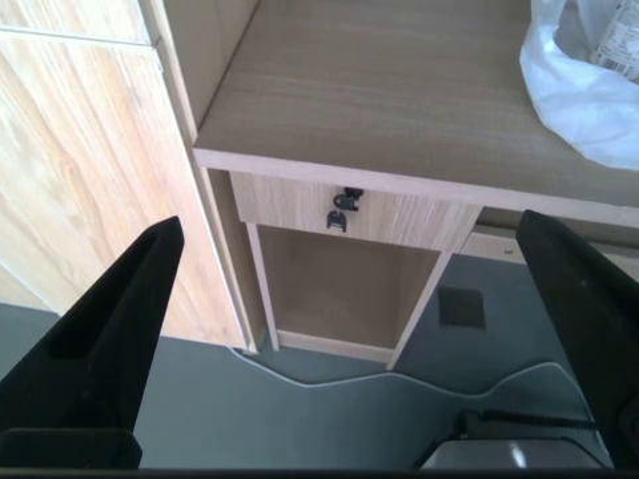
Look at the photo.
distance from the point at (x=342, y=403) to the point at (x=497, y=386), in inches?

around 14.6 inches

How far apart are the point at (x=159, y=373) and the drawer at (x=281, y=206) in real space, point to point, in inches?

around 27.6 inches

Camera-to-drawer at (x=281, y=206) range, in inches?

around 21.8 inches

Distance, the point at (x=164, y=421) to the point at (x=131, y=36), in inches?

around 34.0 inches

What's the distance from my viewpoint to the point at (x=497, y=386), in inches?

around 41.3 inches

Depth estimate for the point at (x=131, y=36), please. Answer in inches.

around 14.8 inches

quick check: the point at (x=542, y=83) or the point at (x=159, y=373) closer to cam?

the point at (x=542, y=83)

